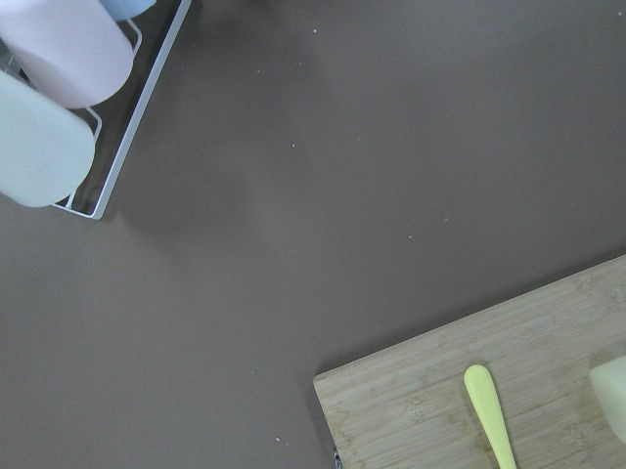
| farthest of the surface at (595, 18) and the surface at (62, 84) | The surface at (595, 18) |
| the surface at (460, 97) camera distance | 16.5 inches |
| camera range to the surface at (464, 328) | 15.1 inches |
| true distance the surface at (492, 136) to the surface at (464, 328) | 6.9 inches |
